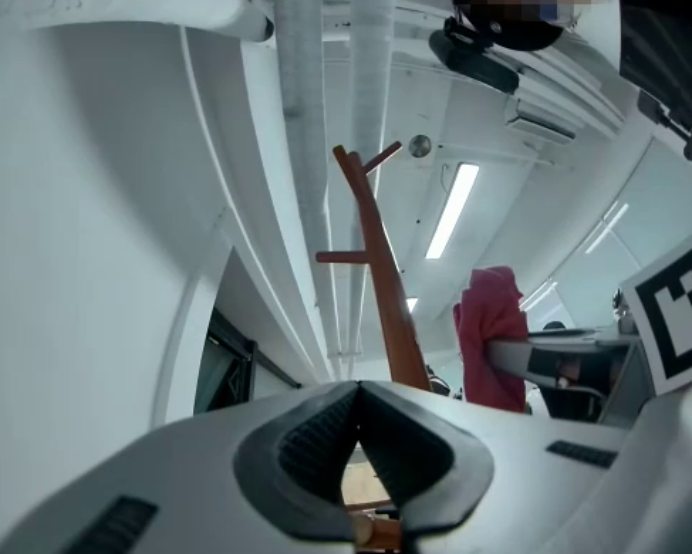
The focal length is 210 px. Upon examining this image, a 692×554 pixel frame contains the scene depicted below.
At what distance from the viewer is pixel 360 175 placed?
0.307 metres

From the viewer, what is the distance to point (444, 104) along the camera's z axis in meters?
1.445

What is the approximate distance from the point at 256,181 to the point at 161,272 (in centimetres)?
49.3

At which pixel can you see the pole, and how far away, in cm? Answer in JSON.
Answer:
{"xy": [380, 287], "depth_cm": 21.8}

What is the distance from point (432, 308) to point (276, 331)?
4027mm

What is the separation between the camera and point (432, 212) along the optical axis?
241.9 centimetres

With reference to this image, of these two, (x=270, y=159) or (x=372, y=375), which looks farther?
(x=372, y=375)

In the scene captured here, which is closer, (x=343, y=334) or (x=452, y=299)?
(x=343, y=334)

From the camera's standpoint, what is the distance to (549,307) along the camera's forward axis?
8.803ft

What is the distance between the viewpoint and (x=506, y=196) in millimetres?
2264

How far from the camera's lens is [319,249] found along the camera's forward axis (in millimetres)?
1008

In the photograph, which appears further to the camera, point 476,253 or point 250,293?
point 476,253

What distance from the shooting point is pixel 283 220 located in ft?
3.128

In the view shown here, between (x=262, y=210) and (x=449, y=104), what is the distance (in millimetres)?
1829

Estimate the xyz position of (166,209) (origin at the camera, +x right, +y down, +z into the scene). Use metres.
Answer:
(-0.413, -0.156, 0.405)

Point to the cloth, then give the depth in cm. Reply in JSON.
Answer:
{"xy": [488, 335], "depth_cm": 15.8}

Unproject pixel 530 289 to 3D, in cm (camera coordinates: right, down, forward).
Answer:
(276.5, 17.3, 260.0)

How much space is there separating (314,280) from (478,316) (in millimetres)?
1081

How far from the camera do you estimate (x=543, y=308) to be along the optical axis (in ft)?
9.088
